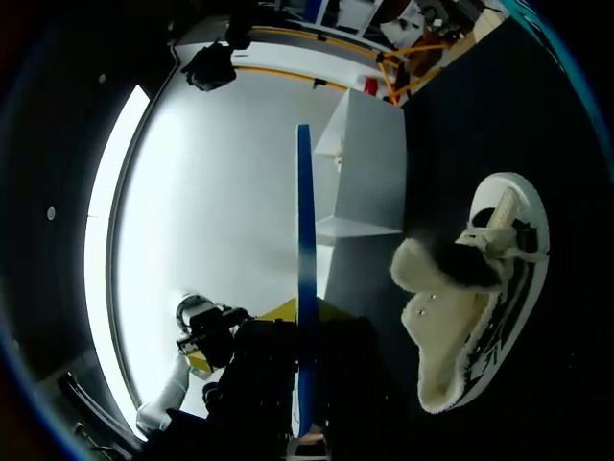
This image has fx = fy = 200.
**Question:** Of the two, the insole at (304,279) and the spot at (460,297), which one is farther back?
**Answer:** The spot at (460,297).

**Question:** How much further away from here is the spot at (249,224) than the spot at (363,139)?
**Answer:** Approx. 1.176m.

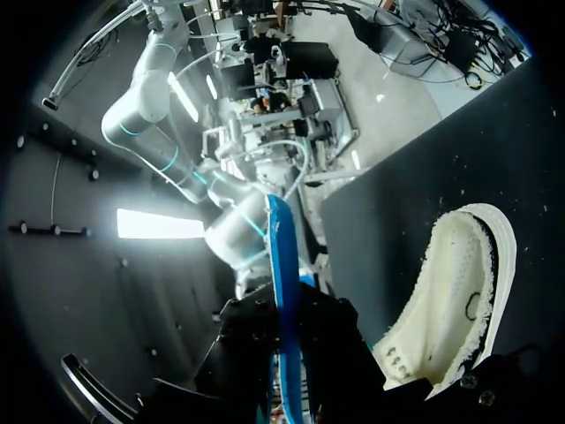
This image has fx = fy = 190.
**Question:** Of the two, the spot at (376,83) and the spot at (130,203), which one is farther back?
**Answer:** The spot at (130,203).

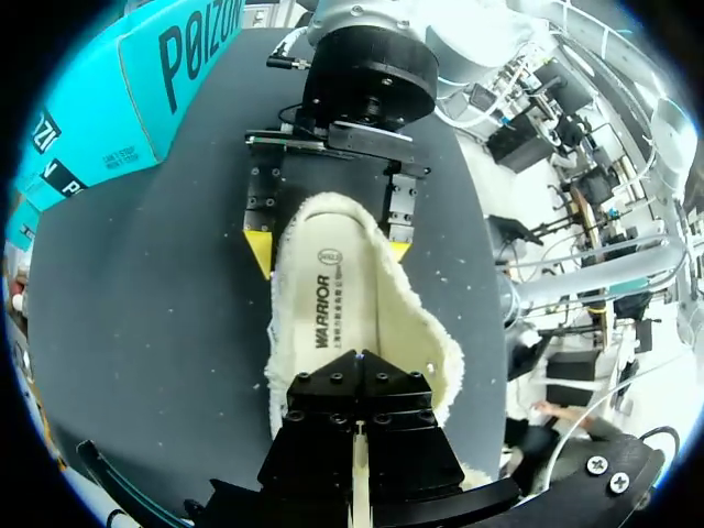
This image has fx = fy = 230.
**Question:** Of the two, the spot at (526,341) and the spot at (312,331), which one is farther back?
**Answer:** The spot at (526,341).

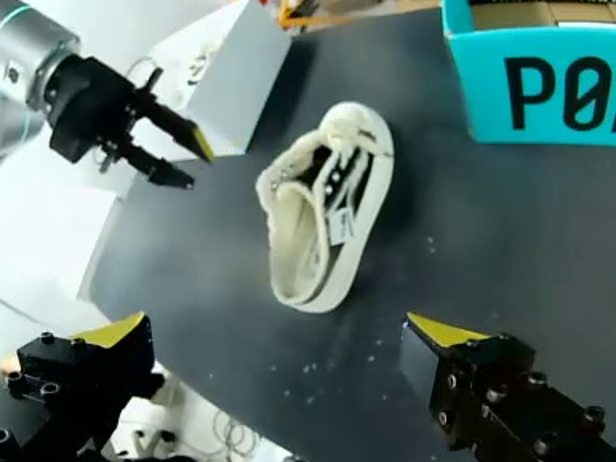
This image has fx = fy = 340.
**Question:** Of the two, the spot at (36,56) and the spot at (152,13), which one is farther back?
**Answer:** The spot at (152,13).

